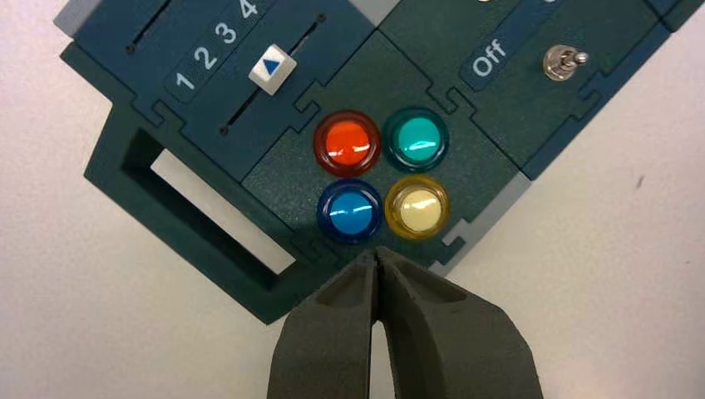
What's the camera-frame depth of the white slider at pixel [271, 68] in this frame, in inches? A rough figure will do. 6 inches
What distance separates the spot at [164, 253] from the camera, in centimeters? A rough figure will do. 27 centimeters
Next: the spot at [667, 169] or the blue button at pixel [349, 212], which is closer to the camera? the blue button at pixel [349, 212]
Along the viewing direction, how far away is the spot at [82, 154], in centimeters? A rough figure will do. 26 centimeters
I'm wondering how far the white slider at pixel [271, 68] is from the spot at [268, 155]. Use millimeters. 41 millimeters
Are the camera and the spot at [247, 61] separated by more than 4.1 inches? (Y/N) Y
